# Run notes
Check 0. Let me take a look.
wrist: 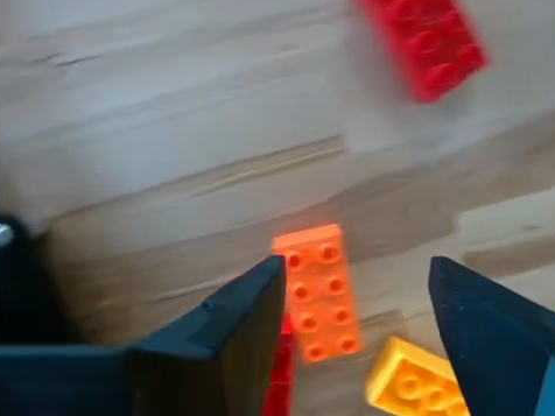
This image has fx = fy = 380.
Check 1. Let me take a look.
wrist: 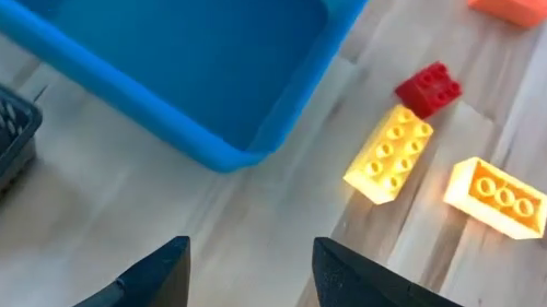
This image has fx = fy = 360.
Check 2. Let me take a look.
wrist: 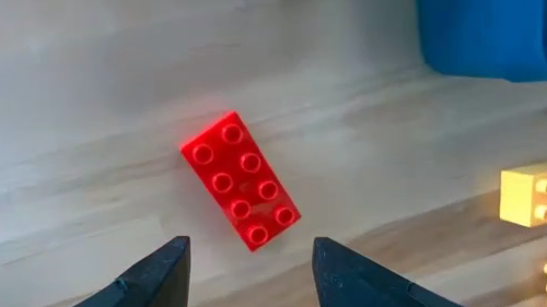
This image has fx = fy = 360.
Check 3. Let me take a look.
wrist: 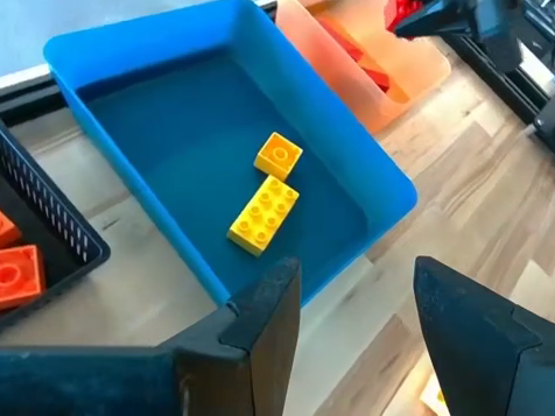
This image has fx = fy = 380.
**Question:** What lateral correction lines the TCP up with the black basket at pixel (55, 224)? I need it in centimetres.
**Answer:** Roughly 20.1 cm left for the black basket at pixel (55, 224).

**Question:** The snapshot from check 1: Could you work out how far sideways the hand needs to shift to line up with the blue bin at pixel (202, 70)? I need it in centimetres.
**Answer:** Roughly 2.7 cm left for the blue bin at pixel (202, 70).

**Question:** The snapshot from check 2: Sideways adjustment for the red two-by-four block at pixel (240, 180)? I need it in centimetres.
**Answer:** 0.3 cm left.

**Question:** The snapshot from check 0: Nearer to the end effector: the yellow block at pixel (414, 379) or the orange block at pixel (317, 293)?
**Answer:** It's the orange block that's closer.

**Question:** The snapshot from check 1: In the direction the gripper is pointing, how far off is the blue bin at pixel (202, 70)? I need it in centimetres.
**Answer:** 16.4 cm or so.

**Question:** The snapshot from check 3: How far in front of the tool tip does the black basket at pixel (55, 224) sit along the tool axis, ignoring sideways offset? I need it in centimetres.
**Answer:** 14.2 cm along the approach axis.

